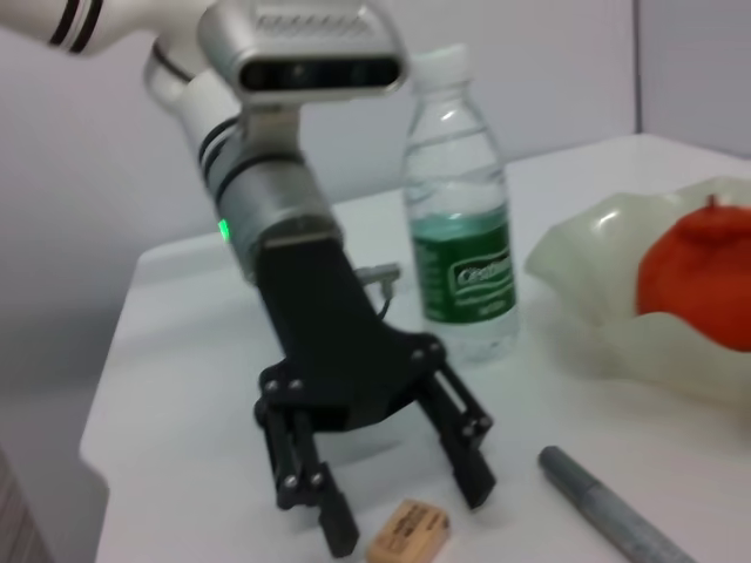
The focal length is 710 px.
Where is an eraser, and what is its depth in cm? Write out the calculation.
Position in the image: (410, 531)
Endpoints: (380, 531), (451, 531)
Size in pixels = 451 - 380 = 71 px
True size ~ 2.9 cm
Depth = focal length * true size / size in pixels = 710 * 2.9 / 71 = 29.0 cm
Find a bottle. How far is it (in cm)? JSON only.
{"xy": [460, 235], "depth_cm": 39.2}
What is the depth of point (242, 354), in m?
0.494
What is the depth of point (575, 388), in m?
0.384
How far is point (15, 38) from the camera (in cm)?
69.8
